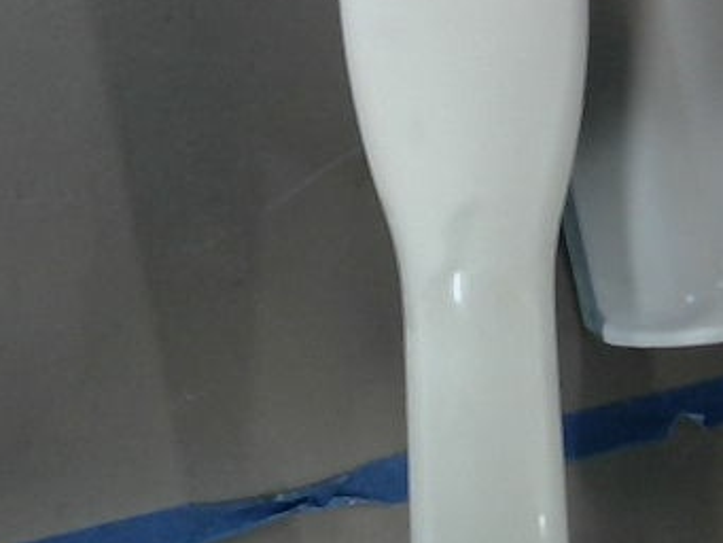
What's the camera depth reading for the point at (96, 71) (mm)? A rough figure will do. 204 mm
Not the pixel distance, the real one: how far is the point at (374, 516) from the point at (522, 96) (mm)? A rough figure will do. 96 mm
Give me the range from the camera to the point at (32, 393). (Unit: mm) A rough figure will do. 199 mm
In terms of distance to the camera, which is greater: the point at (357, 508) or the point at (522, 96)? the point at (357, 508)
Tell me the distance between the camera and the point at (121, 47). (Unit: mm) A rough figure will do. 205 mm
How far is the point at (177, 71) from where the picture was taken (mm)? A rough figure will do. 205 mm
